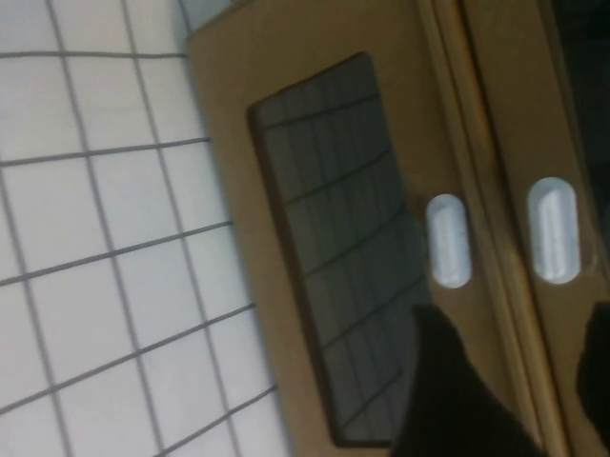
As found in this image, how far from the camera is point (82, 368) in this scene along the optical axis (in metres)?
0.268

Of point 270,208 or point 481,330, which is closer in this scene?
point 481,330

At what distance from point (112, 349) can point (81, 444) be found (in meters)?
0.044

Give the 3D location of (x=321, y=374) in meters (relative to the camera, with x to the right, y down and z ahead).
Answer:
(0.013, 0.076, 0.313)

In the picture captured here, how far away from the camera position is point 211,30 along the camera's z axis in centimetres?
30.7

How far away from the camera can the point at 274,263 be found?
317mm

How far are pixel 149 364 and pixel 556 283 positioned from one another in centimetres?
19.3

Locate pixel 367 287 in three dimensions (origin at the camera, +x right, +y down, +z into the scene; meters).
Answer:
(0.034, 0.026, 0.282)

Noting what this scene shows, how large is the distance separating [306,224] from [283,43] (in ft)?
0.293

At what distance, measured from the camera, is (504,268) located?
0.227 m

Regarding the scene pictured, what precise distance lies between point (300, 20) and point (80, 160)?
12.7 cm

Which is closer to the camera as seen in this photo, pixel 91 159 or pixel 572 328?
pixel 572 328

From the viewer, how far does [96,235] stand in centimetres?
28.5

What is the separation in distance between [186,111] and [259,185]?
0.069m

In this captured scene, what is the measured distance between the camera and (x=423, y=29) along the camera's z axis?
0.751 feet

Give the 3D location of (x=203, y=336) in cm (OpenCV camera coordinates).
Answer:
(-5.2, 5.6, 31.7)

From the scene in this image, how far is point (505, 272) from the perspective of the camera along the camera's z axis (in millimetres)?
227

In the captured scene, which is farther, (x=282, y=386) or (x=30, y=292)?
(x=282, y=386)

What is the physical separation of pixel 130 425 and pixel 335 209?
0.143 m

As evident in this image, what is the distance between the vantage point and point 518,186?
0.723 feet

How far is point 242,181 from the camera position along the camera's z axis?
318mm
